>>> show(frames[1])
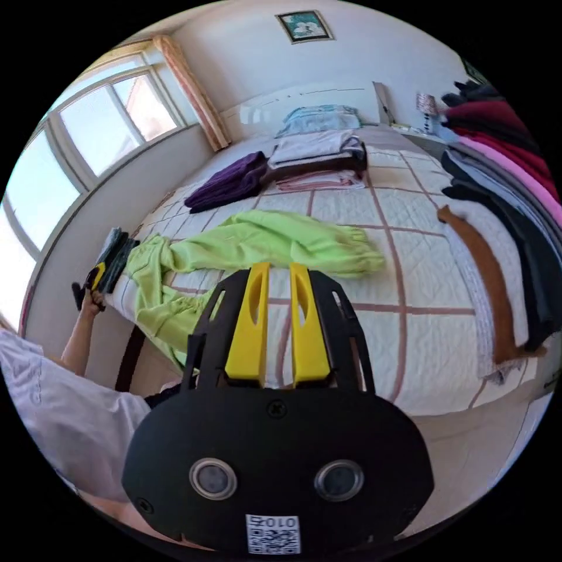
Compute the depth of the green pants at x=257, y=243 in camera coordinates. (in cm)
Approximately 38.1 centimetres
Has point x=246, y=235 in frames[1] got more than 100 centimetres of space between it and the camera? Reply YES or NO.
NO
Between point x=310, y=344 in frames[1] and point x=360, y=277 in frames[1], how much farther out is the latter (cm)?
Approximately 20.0 centimetres
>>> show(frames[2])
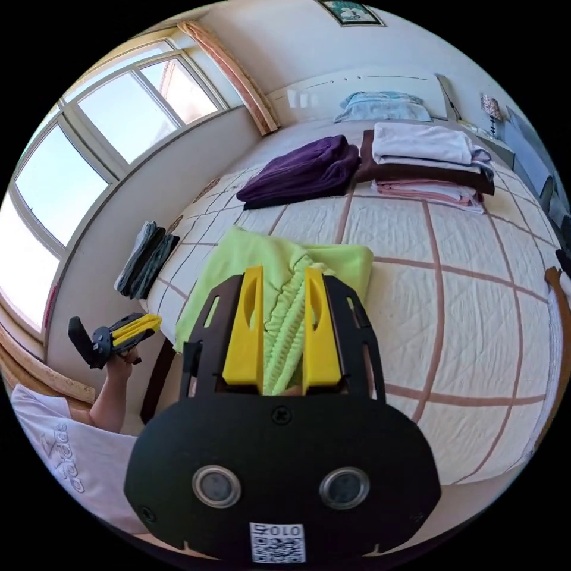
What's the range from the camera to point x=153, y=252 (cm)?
Approximately 64.7 centimetres
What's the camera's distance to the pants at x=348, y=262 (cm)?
Approximately 24.7 centimetres
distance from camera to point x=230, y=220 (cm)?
Approximately 57.8 centimetres
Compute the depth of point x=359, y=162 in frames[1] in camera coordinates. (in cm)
Approximately 34.7 centimetres
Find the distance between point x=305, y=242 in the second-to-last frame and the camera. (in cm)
Approximately 31.7 centimetres
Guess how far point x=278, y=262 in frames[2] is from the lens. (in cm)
Approximately 26.0 centimetres
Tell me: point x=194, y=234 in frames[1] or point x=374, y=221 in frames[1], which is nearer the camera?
Point x=374, y=221 in frames[1]
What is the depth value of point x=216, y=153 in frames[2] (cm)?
Approximately 110.3 centimetres
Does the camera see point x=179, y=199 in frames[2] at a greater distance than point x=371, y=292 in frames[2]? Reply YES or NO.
YES
